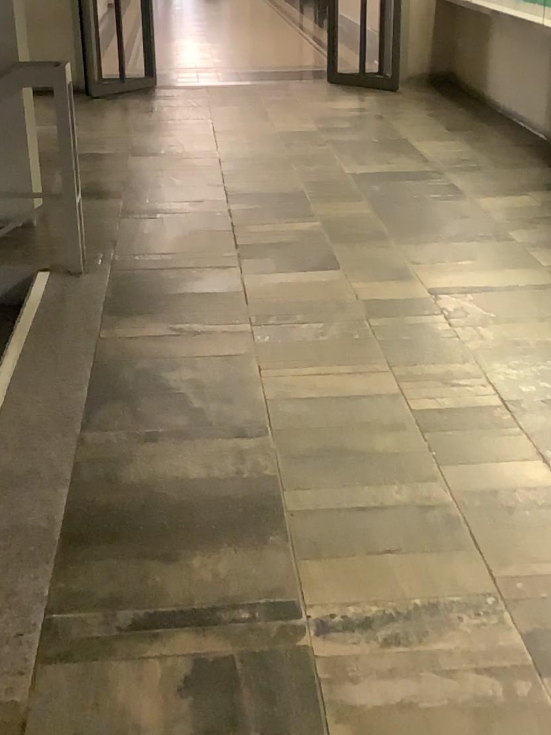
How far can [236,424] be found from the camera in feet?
10.8

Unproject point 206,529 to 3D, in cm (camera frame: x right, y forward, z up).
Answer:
(-18, 275, -41)

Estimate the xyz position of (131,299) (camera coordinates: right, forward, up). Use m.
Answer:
(-0.58, 4.29, 0.27)

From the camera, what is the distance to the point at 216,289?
4.38m

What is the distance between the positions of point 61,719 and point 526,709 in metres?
0.91

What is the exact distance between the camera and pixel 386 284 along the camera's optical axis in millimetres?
4412

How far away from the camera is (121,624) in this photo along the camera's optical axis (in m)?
2.39

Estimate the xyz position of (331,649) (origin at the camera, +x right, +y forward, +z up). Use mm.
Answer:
(119, 2301, -599)

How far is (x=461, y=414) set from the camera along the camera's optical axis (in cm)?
332

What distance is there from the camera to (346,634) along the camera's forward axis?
235 cm

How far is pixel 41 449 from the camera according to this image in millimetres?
3161

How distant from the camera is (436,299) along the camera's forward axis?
4251mm

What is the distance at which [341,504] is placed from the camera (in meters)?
2.85
